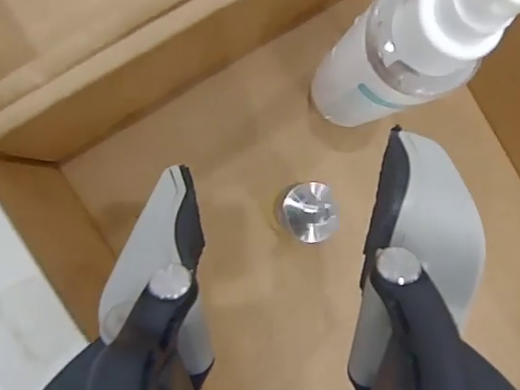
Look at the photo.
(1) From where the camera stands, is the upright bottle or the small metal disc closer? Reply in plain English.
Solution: The upright bottle is closest.
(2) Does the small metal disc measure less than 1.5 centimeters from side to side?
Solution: Nope.
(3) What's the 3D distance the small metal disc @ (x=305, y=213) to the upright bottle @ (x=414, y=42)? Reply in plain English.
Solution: roughly 8.5 centimeters
